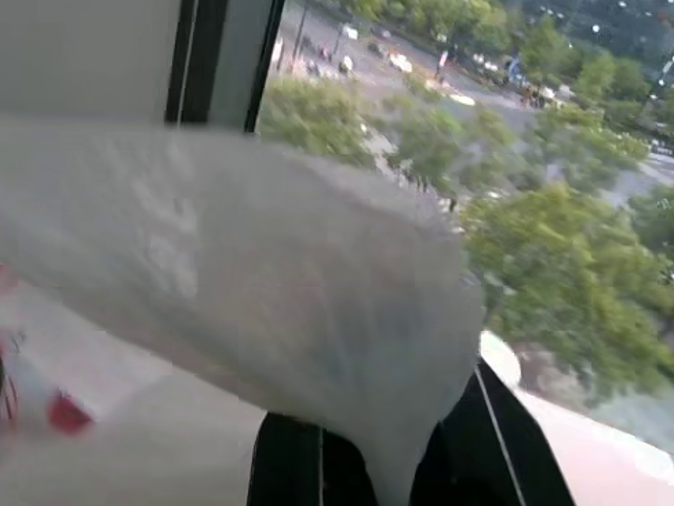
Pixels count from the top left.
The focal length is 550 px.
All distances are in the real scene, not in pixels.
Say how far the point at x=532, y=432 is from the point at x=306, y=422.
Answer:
28 millimeters
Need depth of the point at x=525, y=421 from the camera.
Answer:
67 millimeters
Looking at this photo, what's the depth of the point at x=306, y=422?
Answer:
64 millimeters
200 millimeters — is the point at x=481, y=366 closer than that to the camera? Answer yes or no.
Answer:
yes
